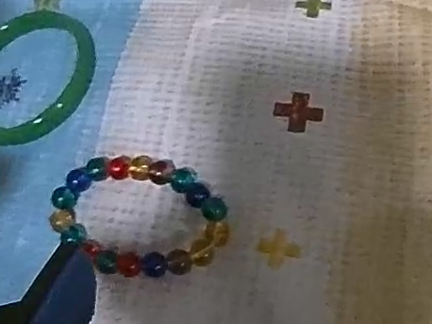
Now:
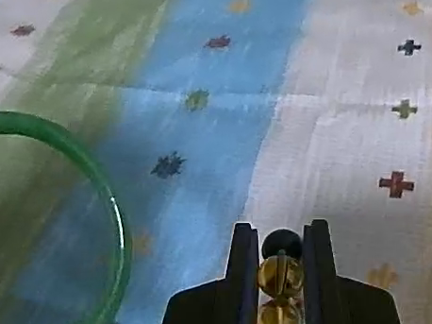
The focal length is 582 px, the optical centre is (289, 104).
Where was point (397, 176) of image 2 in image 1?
[300, 99]
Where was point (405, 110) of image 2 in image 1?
[314, 5]
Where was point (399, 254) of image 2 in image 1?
[301, 214]
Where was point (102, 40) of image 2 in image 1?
out of view
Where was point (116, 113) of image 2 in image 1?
out of view
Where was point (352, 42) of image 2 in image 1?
out of view
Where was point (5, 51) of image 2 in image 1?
out of view
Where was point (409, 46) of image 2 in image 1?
out of view
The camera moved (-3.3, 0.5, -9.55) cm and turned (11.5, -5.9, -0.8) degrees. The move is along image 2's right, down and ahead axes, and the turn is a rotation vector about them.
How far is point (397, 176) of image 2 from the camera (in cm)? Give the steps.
Same point in image 1: (300, 99)
Lens distortion: small
Without the rotation = (300, 99) rotated by (-11.5, 5.9, 0.8) degrees = (361, 218)
Shift in y = 218 - 176 = 42 px
Pixels from centre = 218 - 104 = 114 px
Depth = (focal length * move down - pixels from centre * move ahead) / shift = (582 * 0.5 - 114 * (-9.55)) / 42 = (291 - (-1088.7)) / 42 = 1379.7 / 42 = 32.9 cm
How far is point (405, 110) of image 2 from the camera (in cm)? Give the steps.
Same point in image 1: (314, 5)
Lens distortion: small
Without the rotation = (314, 5) rotated by (-11.5, 5.9, 0.8) degrees = (375, 123)
Shift in x = 375 - 405 = -30 px
Pixels from centre = 375 - 289 = 86 px
Depth = (focal length * move right - pixels from centre * move ahead) / shift = (582 * (-3.3) - 86 * (-9.55)) / (-30) = (-1920.6 - (-821.3)) / (-30) = -1099.3 / (-30) = 36.6 cm
